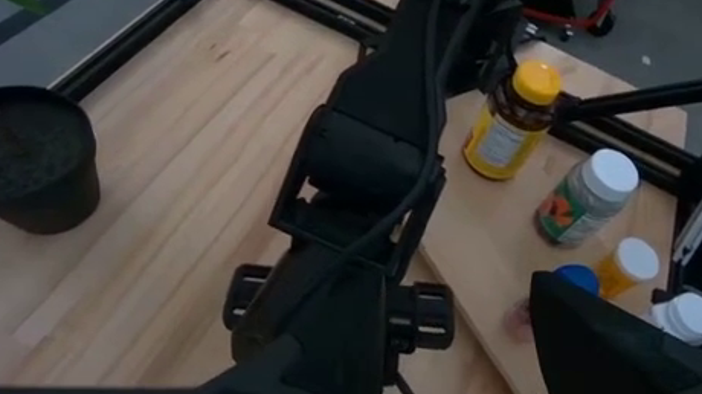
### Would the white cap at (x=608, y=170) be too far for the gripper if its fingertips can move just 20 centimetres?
Yes

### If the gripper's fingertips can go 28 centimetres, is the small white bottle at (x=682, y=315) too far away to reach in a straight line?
Yes

